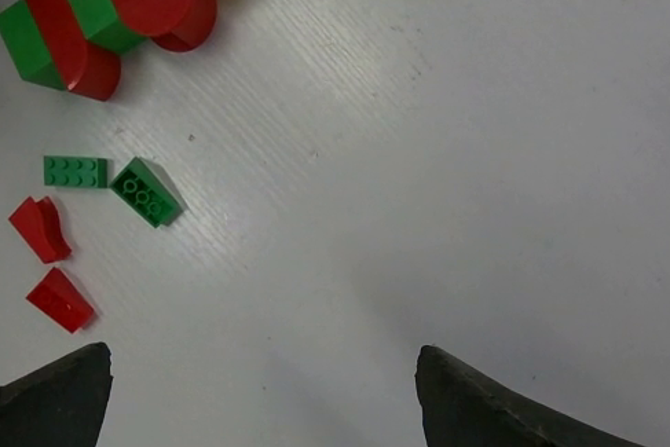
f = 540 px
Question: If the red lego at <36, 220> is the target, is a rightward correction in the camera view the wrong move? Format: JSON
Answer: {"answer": "yes"}

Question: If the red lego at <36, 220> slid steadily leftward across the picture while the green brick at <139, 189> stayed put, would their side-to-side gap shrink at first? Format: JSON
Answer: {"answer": "no"}

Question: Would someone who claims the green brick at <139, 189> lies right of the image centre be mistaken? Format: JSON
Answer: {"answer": "yes"}

